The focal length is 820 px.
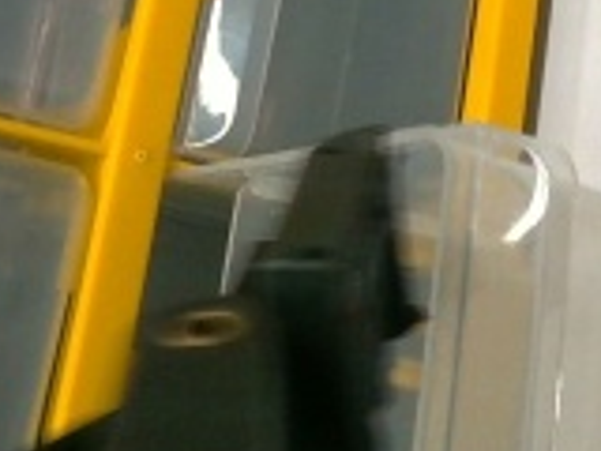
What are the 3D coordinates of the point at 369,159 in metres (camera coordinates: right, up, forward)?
(0.009, 0.008, 0.097)

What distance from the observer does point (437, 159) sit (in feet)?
0.310

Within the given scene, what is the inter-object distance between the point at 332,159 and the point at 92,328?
9.1 cm

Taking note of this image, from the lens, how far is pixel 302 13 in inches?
7.95

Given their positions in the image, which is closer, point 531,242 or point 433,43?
point 531,242

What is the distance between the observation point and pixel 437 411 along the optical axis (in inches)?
3.30

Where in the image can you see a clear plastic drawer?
(486, 355)

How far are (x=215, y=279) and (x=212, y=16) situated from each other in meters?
0.058

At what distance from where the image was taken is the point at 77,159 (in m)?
0.176

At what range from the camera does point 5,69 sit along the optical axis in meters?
0.171

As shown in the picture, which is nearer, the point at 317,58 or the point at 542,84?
the point at 317,58

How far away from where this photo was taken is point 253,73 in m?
0.183

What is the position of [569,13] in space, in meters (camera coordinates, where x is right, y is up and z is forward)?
(0.080, 0.063, 0.231)

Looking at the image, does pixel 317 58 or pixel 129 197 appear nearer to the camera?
pixel 129 197

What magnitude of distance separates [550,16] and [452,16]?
0.115ft

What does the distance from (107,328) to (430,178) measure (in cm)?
9.8

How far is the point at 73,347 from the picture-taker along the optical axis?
17.2cm

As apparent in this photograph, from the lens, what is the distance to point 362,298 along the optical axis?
0.258 feet
